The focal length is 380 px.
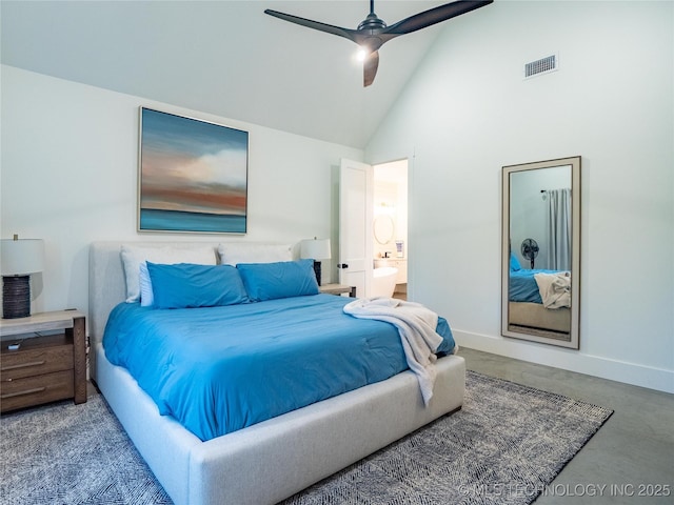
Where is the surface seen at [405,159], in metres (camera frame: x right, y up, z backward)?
(0.88, 1.19, -4.79)

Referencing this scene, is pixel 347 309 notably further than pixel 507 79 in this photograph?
No

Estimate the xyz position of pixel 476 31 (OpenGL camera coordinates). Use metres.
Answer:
(1.51, 2.39, -4.07)

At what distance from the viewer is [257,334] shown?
6.54ft

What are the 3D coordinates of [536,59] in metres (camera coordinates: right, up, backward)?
(1.92, 1.86, -3.63)

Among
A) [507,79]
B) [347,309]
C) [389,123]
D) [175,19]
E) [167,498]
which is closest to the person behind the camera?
[167,498]

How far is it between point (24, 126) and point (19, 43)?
0.57m

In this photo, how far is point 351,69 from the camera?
4.20m

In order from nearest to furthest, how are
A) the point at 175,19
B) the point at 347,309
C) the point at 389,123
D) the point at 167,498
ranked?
the point at 167,498 < the point at 347,309 < the point at 175,19 < the point at 389,123

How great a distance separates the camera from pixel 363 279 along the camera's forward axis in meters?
5.10

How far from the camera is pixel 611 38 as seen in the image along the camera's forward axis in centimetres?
318

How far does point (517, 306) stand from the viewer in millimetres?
3830

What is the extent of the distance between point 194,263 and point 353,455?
6.93 ft

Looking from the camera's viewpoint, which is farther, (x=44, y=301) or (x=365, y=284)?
(x=365, y=284)

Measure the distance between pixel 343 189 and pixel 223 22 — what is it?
85.5 inches

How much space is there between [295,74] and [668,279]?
3797 mm

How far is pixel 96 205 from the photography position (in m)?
3.16

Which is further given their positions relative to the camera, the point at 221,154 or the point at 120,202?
the point at 221,154

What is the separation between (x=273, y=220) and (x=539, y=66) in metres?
3.13

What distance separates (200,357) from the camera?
165 cm

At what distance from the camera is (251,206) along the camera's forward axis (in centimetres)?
419

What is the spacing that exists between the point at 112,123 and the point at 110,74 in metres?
0.39

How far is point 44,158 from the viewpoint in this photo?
9.58ft
